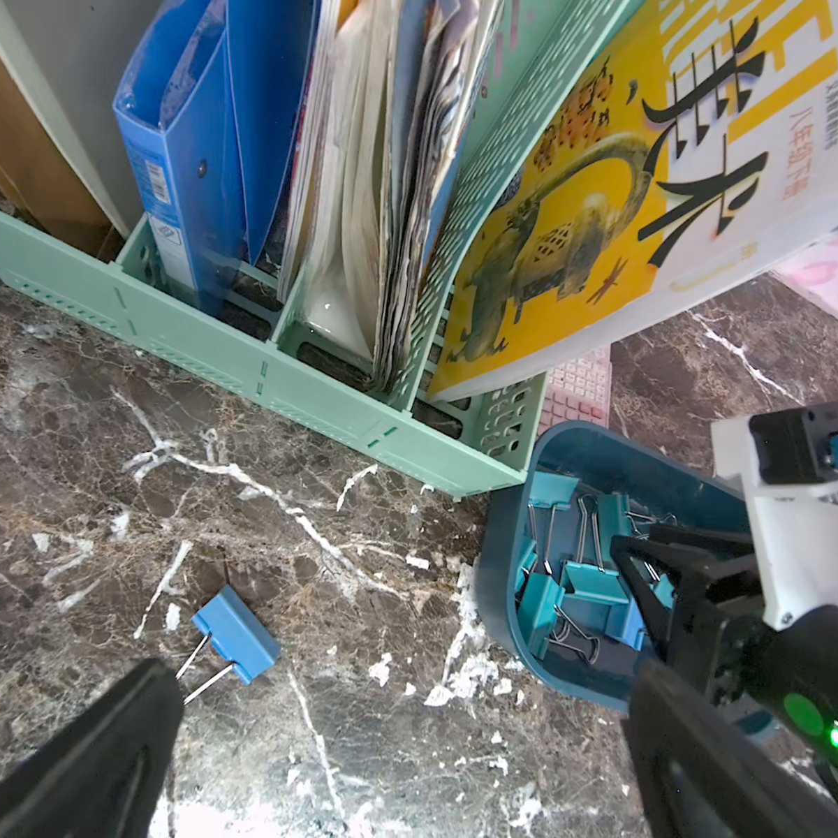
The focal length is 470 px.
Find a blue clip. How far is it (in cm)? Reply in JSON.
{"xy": [244, 644], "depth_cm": 27.3}
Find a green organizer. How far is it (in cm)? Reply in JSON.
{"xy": [459, 446], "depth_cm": 27.0}
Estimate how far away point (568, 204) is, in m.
0.29
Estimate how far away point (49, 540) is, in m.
0.27
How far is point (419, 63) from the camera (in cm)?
14.5
